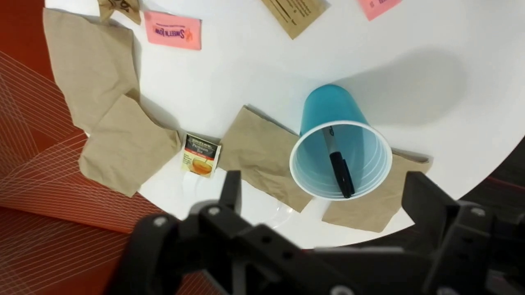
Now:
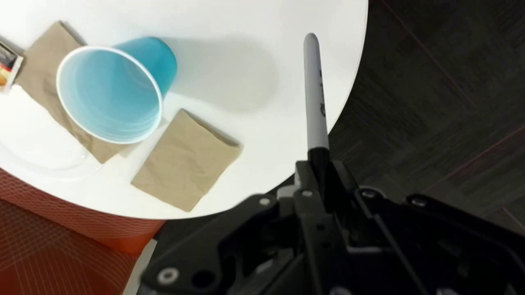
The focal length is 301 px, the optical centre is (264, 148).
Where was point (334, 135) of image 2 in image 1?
hidden
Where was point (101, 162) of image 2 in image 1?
[299, 211]
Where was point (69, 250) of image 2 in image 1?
hidden
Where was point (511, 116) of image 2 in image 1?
out of view
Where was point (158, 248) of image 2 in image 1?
hidden
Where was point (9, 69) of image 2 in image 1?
[212, 158]
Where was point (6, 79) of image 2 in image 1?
[211, 167]
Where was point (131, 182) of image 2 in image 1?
[322, 220]
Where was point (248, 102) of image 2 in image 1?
[433, 114]
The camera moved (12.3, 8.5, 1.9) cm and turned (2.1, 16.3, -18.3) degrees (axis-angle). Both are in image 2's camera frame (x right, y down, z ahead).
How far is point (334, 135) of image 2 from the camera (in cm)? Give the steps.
Match in image 1: hidden, so can't triangulate
Depth by eye: about 125.6 cm
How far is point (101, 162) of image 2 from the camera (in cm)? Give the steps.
Match in image 1: (299, 211)
Lens distortion: small
Without the rotation = (299, 211) rotated by (-2.1, -16.3, 18.3) degrees = (190, 218)
Disparity in x = 190 - 101 = 89 px
Pixels from centre = 190 - 264 = -74 px
Depth = (focal length * move right - pixels from centre * move ahead) / disparity = (301 * 12.3 - (-74) * 1.9) / 89 = (3702.3 - (-140.6)) / 89 = 3842.9 / 89 = 43.2 cm
